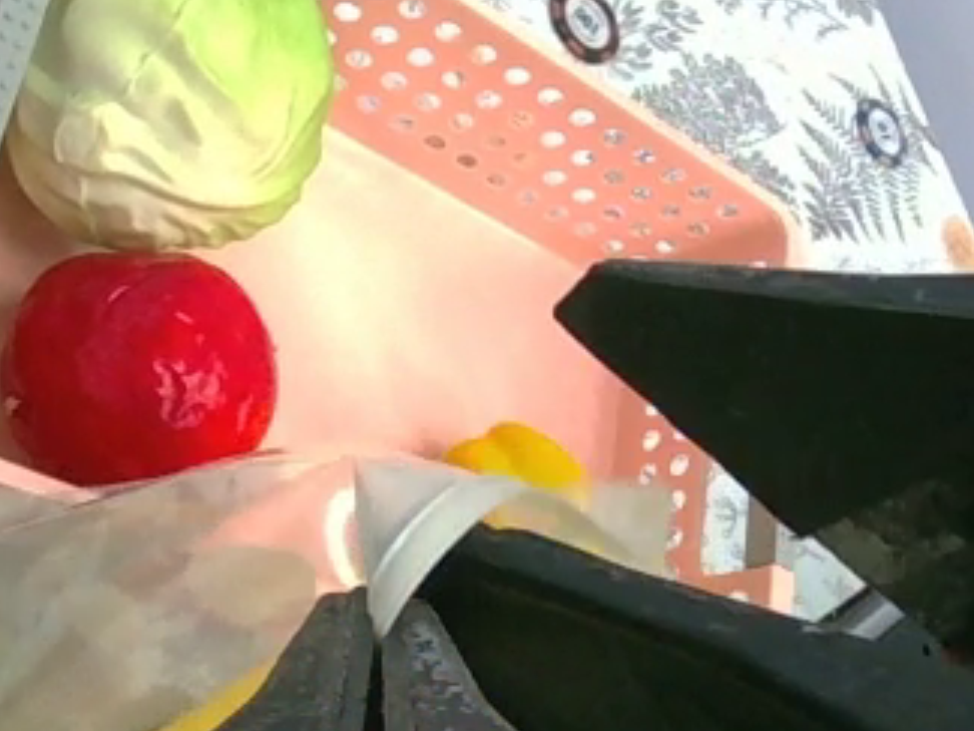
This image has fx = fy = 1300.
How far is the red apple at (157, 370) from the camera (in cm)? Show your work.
True size ≈ 7.3 cm
Edge pixels: (1, 370), (275, 370)
Apparent size = 275 - 1 = 274 px
Distance = focal length · true size / apparent size = 1300 · 7.3 / 274 = 34.6 cm
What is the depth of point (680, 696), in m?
0.128
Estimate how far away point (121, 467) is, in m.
0.341
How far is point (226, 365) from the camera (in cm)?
35.0
